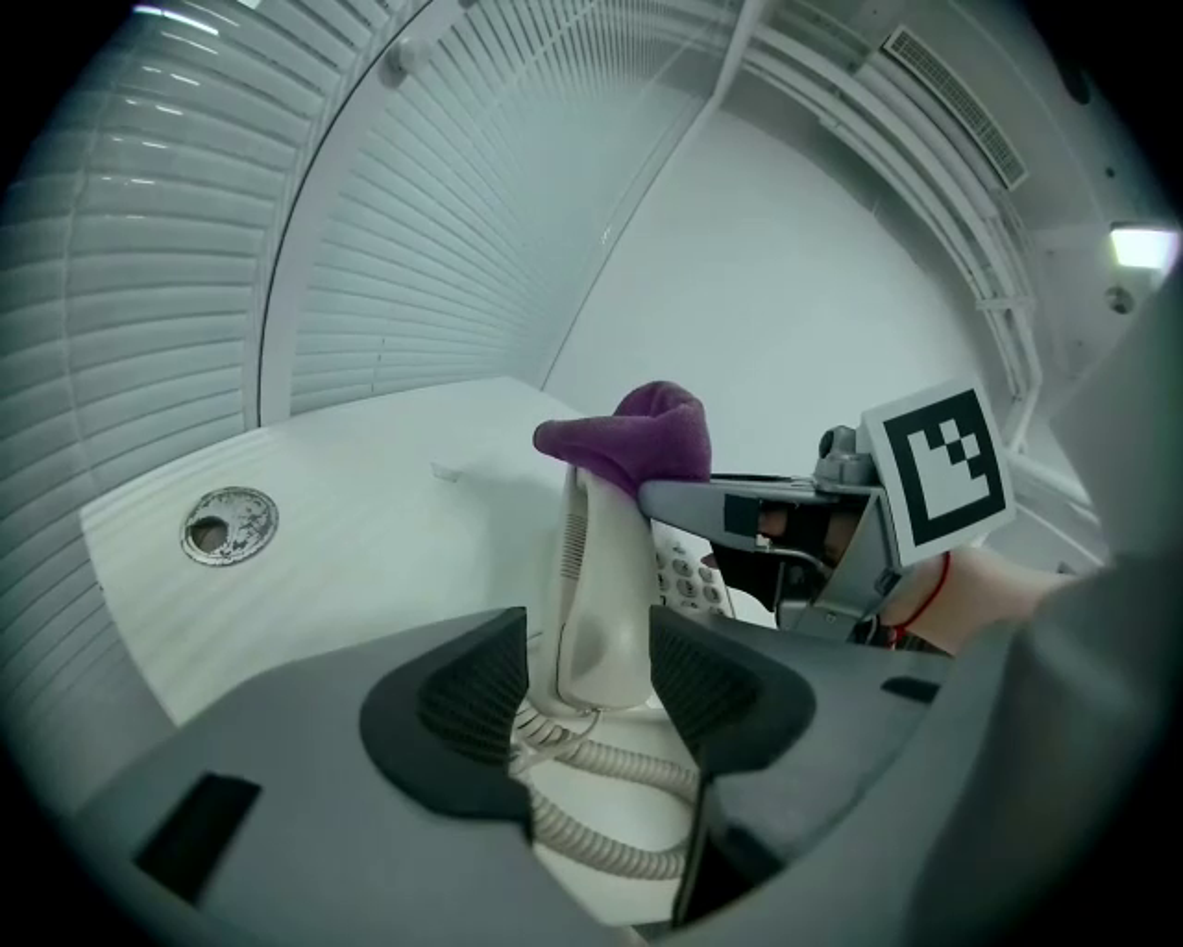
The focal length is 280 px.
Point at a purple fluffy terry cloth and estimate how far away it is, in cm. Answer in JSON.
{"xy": [655, 439], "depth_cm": 16.1}
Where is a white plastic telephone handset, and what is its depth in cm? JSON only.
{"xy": [594, 651], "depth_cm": 11.8}
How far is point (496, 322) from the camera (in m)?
0.561
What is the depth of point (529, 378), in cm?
103.5
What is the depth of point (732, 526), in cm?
13.1
